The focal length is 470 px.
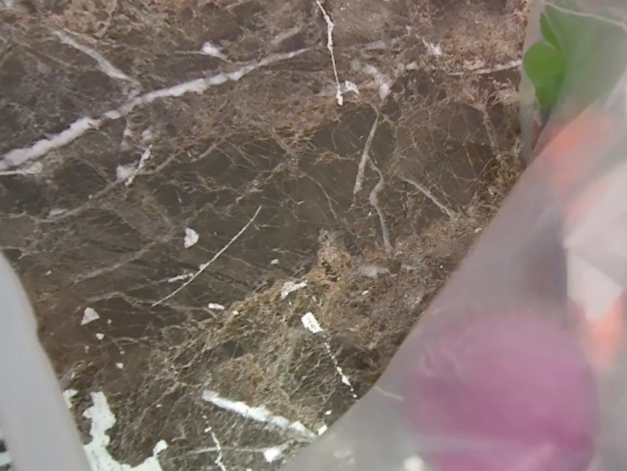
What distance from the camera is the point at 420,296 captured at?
0.254 metres

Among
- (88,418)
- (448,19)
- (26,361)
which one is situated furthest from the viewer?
(448,19)

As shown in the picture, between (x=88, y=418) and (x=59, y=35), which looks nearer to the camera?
(x=88, y=418)

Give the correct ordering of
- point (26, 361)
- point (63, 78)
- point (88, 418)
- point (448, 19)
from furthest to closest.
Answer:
point (448, 19) > point (63, 78) > point (88, 418) > point (26, 361)

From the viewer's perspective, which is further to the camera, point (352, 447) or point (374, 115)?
point (374, 115)

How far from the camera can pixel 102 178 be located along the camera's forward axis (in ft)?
0.811

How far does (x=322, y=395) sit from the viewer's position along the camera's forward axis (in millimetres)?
238

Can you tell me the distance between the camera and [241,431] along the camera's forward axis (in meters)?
0.230

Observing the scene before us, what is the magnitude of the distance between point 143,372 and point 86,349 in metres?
0.024

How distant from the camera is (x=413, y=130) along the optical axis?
0.273m

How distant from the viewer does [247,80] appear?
26.5 cm

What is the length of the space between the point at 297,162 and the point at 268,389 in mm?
110

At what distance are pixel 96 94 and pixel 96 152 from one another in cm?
2.6

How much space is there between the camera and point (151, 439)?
0.226m

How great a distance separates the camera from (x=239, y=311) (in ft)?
0.792

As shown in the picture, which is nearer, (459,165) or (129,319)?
(129,319)

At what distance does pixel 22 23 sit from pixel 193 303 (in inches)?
5.41

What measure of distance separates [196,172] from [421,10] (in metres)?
0.160

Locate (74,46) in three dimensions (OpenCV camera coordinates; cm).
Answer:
(-10.4, -7.9, 25.8)

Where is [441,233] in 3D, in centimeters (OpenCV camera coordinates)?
(7.4, -0.1, 26.3)

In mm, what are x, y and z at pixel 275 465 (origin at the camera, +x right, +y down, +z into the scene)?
(-17, 105, 229)

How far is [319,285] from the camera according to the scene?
0.248 m

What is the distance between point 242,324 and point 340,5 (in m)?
0.174
